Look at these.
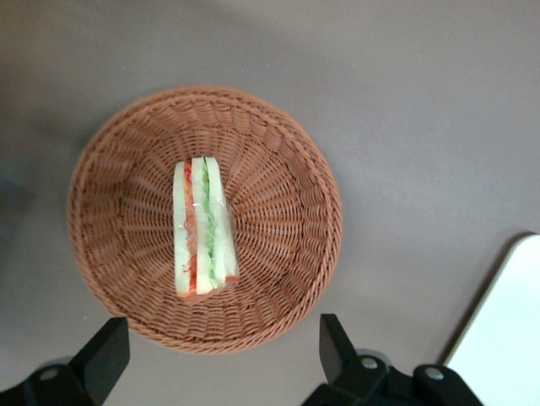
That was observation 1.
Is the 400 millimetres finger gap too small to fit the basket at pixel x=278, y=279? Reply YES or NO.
NO
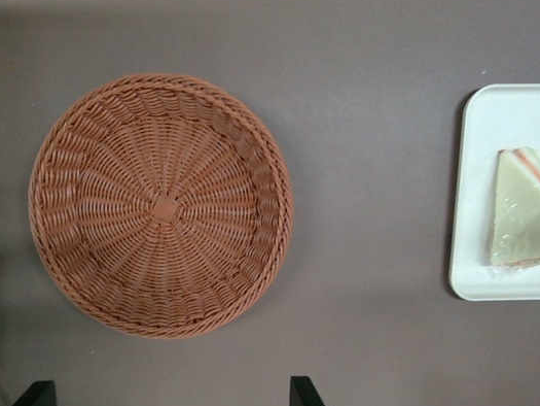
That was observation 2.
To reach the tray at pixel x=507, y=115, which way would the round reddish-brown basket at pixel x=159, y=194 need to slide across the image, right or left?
right
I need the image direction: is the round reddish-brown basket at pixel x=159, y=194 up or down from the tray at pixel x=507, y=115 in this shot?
down
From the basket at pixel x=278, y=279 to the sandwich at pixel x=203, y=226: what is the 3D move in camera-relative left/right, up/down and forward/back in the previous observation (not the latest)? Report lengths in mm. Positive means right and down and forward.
-73, -70, -90
